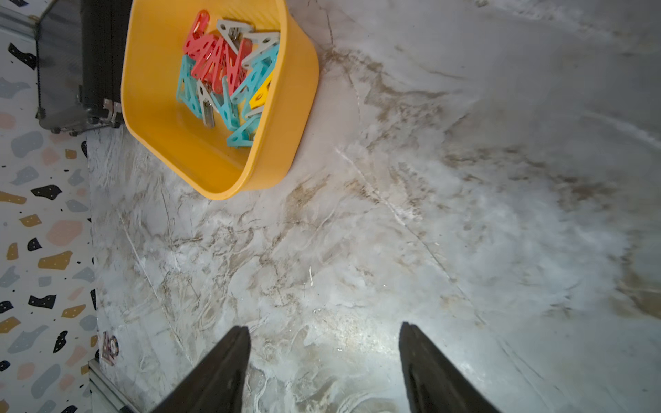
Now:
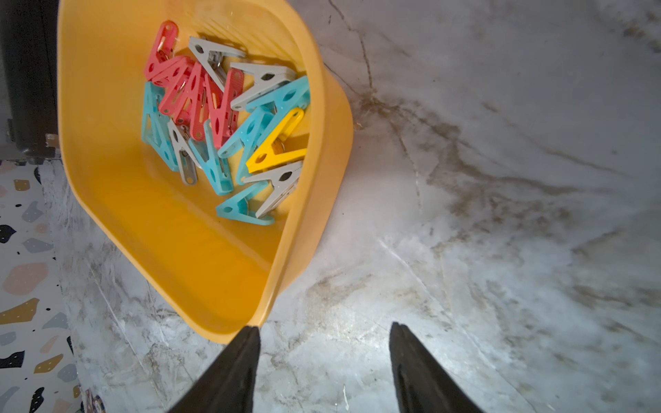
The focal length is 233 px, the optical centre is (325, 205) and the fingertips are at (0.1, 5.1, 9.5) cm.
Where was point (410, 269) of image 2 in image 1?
[354, 165]
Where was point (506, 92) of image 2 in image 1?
[407, 38]
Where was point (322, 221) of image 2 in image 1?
[296, 136]
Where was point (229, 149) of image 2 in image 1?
[238, 95]
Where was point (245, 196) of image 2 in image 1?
[247, 126]
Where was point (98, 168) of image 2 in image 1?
[144, 113]
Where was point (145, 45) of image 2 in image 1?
[185, 29]
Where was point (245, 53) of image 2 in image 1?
[254, 28]
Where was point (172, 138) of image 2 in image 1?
[199, 93]
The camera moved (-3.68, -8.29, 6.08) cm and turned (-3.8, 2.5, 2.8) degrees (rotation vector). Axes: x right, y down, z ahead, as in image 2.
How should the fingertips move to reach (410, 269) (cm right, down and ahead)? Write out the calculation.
Match in image 1: (354, 165)
Lens distortion: small
With the camera's turn undone = (354, 165) rotated by (3.8, -2.5, -2.8) degrees = (342, 148)
Shift in y = 148 - 269 = -121 px
Pixels from centre = 148 - 205 = -57 px
Depth = (focal length * move down - pixels from centre * move ahead) / shift = (233 * (-8.29) - (-57) * 6.08) / (-121) = (-1931.57 - (-346.56)) / (-121) = -1585.01 / (-121) = 13.1 cm
Right of the camera ≈ 4.8 cm
Down from the camera ≈ 3.4 cm
Offset = (right, down, depth) - fingertips = (4.8, 3.4, 13.1) - (0.1, 5.1, 9.5) = (4.7, -1.7, 3.6) cm
Between the fingers? no
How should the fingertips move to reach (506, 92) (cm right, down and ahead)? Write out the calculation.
Match in image 1: (407, 38)
Lens distortion: small
With the camera's turn undone = (407, 38) rotated by (3.8, -2.5, -2.8) degrees = (391, 12)
Shift in x = 391 - 506 = -115 px
Pixels from centre = 391 - 325 = 66 px
Depth = (focal length * move right - pixels from centre * move ahead) / shift = (233 * (-3.68) - 66 * 6.08) / (-115) = (-857.44 - 401.28) / (-115) = -1258.72 / (-115) = 10.9 cm
Right of the camera ≈ 8.5 cm
Down from the camera ≈ -5.0 cm
Offset = (right, down, depth) - fingertips = (8.5, -5.0, 10.9) - (0.1, 5.1, 9.5) = (8.4, -10.1, 1.4) cm
Between the fingers? no
